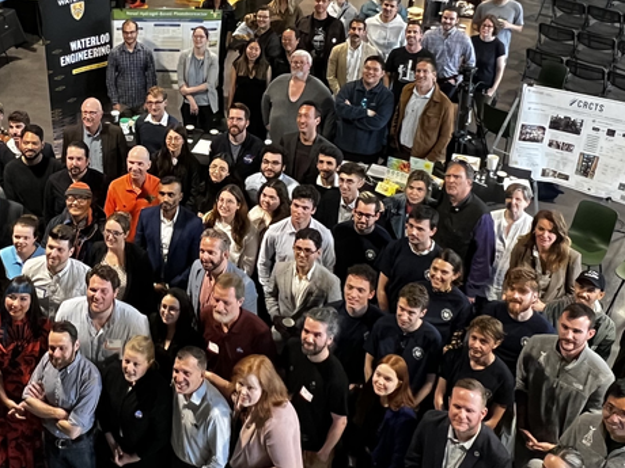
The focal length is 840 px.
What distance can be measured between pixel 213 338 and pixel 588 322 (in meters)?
1.75

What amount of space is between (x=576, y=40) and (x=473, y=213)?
5332 millimetres

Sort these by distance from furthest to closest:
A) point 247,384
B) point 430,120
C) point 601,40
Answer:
point 601,40
point 430,120
point 247,384

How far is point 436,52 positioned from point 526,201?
2.69m

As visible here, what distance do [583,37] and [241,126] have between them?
224 inches

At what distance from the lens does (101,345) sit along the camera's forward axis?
162 inches

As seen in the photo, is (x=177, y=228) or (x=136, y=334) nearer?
(x=136, y=334)

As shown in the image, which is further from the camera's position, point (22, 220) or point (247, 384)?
point (22, 220)

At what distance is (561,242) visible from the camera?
4.86 metres

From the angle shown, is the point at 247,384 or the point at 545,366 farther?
the point at 545,366

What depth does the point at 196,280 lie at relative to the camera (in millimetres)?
4585

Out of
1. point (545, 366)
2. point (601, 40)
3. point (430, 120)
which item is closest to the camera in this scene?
point (545, 366)

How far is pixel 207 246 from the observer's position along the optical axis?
14.2 feet

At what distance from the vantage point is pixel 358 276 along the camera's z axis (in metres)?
4.19

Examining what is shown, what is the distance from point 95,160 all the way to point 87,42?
1.73 meters

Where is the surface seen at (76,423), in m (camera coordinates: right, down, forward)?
(-1.11, 0.89, 3.89)

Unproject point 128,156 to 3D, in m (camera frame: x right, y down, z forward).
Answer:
(-1.19, -0.50, 5.31)

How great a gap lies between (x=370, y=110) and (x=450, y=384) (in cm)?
290

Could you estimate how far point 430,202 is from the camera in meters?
5.58

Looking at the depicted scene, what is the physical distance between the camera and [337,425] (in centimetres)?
397

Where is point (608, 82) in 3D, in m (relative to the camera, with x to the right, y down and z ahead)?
(2.94, -1.55, 8.86)

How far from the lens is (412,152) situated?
6794 mm

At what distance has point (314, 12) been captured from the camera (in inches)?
310
